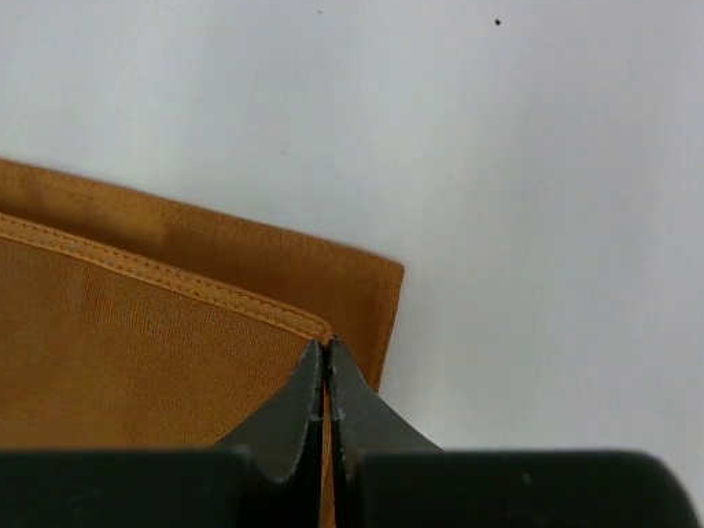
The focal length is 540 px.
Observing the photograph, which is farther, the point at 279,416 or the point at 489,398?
the point at 489,398

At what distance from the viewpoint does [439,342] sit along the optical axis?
20.5 centimetres

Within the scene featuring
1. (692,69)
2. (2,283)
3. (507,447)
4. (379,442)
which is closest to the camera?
(379,442)

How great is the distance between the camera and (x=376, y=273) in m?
0.201

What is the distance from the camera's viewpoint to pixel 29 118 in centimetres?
19.1

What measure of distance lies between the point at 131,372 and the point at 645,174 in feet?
0.701

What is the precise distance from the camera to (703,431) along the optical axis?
217 mm

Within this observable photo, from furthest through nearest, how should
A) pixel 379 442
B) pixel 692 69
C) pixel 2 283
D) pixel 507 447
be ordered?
pixel 692 69 > pixel 507 447 > pixel 2 283 > pixel 379 442

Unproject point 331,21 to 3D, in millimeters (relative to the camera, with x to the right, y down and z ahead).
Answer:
(-8, -93, 208)

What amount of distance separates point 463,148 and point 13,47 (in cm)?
17.2

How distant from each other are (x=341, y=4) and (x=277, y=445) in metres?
0.180

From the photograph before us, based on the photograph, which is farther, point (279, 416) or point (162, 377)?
point (162, 377)

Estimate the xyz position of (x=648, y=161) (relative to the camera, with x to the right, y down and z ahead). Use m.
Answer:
(0.120, -0.041, 0.221)

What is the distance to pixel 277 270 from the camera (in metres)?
0.197

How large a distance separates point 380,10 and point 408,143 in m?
0.053

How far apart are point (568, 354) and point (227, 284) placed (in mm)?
134

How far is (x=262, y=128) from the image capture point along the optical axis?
0.661 feet

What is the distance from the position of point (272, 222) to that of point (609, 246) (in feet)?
0.438

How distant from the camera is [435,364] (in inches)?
8.03

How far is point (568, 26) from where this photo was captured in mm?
220

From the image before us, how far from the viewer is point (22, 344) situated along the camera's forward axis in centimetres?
18.4

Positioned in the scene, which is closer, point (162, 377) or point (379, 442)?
point (379, 442)

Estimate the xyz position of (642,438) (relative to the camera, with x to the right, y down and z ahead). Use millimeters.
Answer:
(115, 69, 213)
